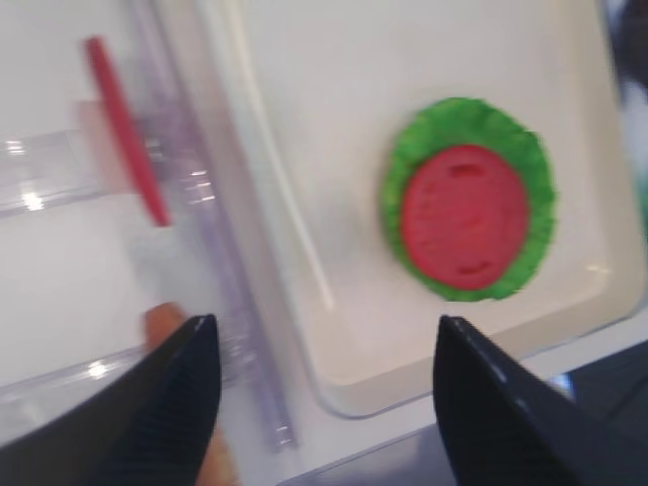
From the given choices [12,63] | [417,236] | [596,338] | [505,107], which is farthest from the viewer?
[596,338]

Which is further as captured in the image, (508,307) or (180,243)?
(508,307)

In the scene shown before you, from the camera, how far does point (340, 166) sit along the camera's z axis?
0.290 m

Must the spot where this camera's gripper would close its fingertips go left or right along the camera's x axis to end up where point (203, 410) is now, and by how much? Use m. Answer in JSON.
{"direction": "left", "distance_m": 0.027}

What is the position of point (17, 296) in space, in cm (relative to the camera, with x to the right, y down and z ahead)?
(-15.0, 3.7, 24.4)

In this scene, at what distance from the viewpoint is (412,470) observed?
32.7 centimetres

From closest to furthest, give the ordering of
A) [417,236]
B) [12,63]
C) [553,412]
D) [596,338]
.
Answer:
[553,412]
[12,63]
[417,236]
[596,338]

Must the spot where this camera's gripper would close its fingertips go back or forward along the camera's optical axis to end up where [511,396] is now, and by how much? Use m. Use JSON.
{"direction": "back", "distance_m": 0.040}

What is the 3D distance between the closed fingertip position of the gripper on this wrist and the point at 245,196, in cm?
16.3

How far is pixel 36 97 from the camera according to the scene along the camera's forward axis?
23.8 centimetres

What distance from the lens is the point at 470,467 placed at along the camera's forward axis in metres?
0.097

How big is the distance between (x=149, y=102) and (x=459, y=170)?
174 millimetres

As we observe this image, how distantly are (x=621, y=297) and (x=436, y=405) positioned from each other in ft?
0.964

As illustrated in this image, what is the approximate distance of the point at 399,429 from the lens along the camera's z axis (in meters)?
0.317

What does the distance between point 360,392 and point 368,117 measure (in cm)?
16.4

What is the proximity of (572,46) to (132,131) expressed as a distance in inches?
11.40

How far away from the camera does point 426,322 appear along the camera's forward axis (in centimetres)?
31.7

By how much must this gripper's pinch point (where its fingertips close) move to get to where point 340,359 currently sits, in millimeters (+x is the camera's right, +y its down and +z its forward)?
(8, 56, 180)

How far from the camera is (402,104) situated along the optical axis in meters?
0.299

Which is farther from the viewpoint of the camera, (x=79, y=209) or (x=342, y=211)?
(x=342, y=211)

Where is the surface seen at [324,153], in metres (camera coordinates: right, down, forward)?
(0.000, -0.039, 0.286)

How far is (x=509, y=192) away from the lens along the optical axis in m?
0.301

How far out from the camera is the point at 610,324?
1.102 ft

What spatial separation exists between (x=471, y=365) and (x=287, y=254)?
19.4 centimetres

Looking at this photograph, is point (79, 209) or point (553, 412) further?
point (79, 209)

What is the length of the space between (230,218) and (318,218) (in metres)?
0.051

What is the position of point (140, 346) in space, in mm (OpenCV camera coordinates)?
(-98, 67, 264)
